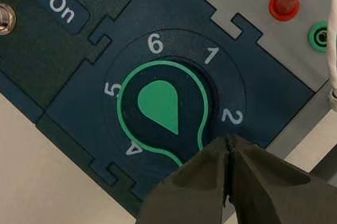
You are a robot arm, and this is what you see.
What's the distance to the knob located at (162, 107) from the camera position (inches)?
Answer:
The depth is 6 inches.
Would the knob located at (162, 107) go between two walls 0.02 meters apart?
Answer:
Nope.
